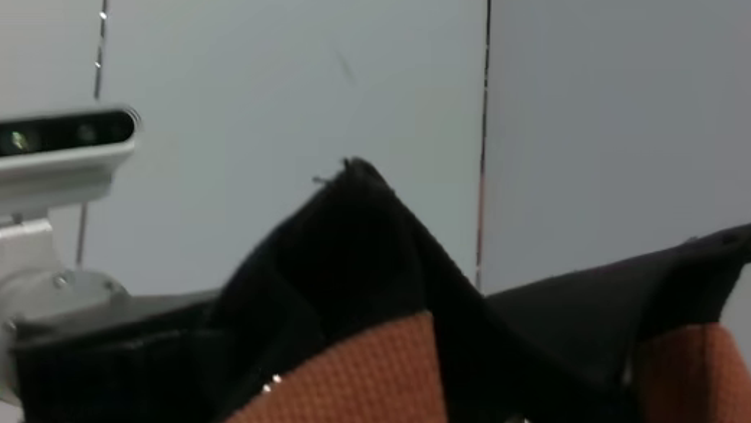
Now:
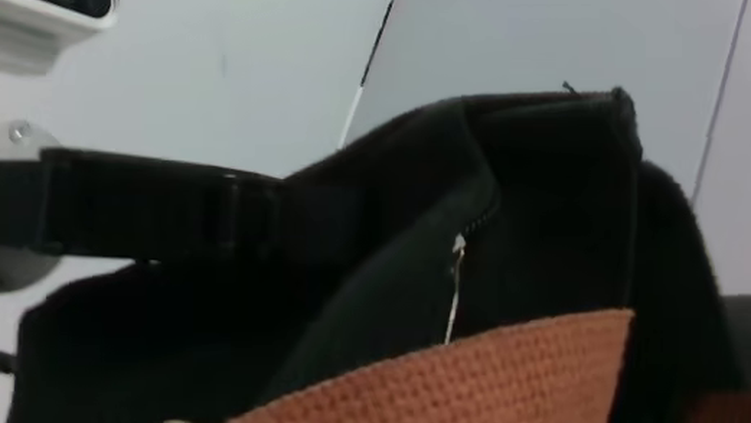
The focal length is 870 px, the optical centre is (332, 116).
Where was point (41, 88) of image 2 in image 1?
[191, 154]
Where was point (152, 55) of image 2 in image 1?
[276, 90]
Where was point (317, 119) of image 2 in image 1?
[452, 92]
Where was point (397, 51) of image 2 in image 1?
[509, 0]
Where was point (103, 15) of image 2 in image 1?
[128, 137]
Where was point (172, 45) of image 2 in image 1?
[291, 74]
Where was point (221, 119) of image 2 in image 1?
[359, 124]
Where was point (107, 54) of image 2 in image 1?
[237, 103]
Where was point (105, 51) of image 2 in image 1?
[235, 101]
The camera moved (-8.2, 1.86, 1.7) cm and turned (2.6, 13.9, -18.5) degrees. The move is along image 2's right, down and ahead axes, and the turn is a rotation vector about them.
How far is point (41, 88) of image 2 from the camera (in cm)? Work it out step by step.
Same point in image 1: (191, 154)
Lens distortion: small
Corrected for the turn = (191, 154) rotated by (-2.6, -13.9, 18.5) degrees = (-48, 111)
Parallax in x = -48 - 41 = -89 px
Pixels from centre = -48 - 332 = -380 px
Depth = (focal length * move right - pixels from centre * move ahead) / parallax = (870 * (-8.2) - (-380) * 1.7) / (-89) = (-7134 - (-646)) / (-89) = -6488 / (-89) = 72.9 cm
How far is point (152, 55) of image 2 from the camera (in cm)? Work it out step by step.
Same point in image 1: (276, 90)
Lens distortion: small
Corrected for the turn = (276, 90) rotated by (-2.6, -13.9, 18.5) degrees = (66, 77)
Parallax in x = 66 - 152 = -86 px
Pixels from centre = 66 - 332 = -266 px
Depth = (focal length * move right - pixels from centre * move ahead) / parallax = (870 * (-8.2) - (-266) * 1.7) / (-86) = (-7134 - (-452.2)) / (-86) = -6681.8 / (-86) = 77.7 cm
